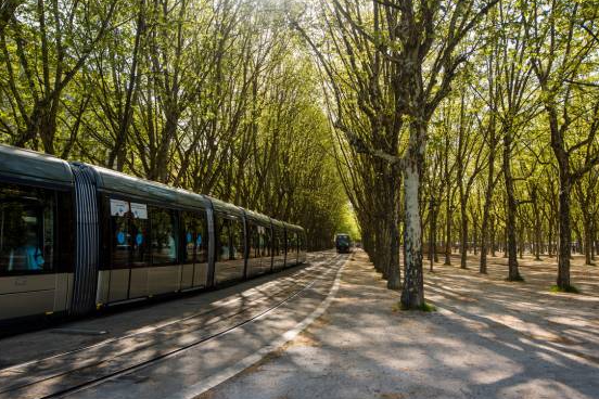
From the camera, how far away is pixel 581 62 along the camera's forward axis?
17.1 metres

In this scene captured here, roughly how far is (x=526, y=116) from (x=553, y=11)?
441cm

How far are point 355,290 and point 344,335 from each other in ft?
28.7

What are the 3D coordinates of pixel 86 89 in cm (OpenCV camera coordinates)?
(-654, -338, 1548)

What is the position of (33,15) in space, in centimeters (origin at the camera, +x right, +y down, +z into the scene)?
(-729, -504, 1378)

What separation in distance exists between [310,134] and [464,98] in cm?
1332

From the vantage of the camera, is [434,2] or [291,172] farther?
[291,172]

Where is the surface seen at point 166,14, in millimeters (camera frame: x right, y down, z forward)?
(-4254, -5919, 16208)

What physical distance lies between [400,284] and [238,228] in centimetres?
621

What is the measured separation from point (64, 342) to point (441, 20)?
10750mm

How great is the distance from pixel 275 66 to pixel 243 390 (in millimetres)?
20384

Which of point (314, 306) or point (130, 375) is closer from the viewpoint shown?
point (130, 375)

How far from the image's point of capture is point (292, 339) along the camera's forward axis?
314 inches

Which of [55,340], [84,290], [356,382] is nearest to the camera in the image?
[356,382]

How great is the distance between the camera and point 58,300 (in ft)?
28.6

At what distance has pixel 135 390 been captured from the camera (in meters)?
5.17

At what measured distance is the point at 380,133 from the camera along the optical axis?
15188mm

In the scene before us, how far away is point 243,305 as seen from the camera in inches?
496

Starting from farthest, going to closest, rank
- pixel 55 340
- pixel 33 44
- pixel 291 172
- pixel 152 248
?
pixel 291 172, pixel 33 44, pixel 152 248, pixel 55 340

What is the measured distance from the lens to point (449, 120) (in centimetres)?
2840

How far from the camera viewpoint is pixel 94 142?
2326cm

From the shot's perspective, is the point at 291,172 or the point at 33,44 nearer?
the point at 33,44

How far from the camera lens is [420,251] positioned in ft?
37.5
